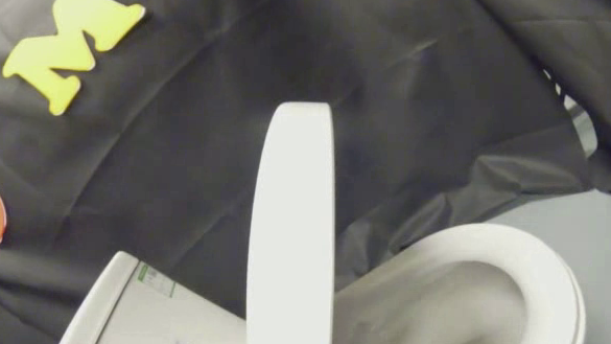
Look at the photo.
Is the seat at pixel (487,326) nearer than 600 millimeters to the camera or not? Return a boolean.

True

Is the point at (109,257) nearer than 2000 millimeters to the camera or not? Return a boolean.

True

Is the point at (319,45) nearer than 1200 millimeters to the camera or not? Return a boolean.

True

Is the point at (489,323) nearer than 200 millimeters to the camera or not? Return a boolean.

False

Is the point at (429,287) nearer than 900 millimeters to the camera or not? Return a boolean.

True

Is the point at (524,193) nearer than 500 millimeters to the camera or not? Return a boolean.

False

